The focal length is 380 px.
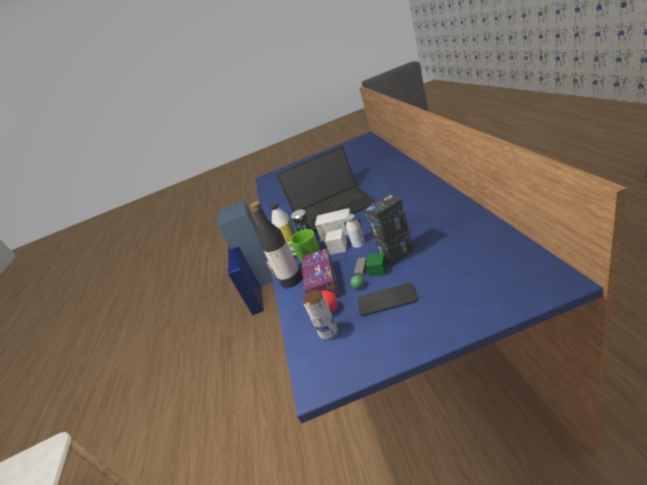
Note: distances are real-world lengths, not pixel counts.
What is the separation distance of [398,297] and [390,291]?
0.119 ft

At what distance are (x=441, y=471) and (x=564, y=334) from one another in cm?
65.2

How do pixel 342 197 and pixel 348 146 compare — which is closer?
pixel 342 197

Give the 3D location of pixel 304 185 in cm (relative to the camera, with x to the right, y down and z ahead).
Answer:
(-8.0, -24.3, 160.8)

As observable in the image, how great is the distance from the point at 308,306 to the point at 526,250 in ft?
1.996

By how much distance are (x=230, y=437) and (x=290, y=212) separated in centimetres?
105.2

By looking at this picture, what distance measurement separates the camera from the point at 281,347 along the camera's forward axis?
6.794 feet

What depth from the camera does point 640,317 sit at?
1.546 metres

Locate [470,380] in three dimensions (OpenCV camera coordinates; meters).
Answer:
(0.609, 0.571, 1.562)

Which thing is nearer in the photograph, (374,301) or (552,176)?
(552,176)

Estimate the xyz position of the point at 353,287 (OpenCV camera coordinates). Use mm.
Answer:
(87, 132, 1106)

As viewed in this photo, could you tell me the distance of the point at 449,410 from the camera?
4.882 ft

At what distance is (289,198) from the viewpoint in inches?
63.38

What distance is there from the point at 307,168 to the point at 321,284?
0.669 metres

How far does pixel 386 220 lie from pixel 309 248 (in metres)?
0.320

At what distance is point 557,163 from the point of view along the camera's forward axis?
2.796ft

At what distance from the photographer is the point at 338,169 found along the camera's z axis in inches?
63.79

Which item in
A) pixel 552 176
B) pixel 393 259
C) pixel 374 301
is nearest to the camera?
pixel 552 176

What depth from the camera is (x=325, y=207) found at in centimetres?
158.8

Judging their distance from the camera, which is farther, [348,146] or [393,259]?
[348,146]

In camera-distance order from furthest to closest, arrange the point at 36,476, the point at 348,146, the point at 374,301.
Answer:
the point at 348,146 → the point at 36,476 → the point at 374,301

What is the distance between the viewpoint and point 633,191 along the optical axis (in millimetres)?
2177

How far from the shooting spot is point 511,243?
106.4 centimetres
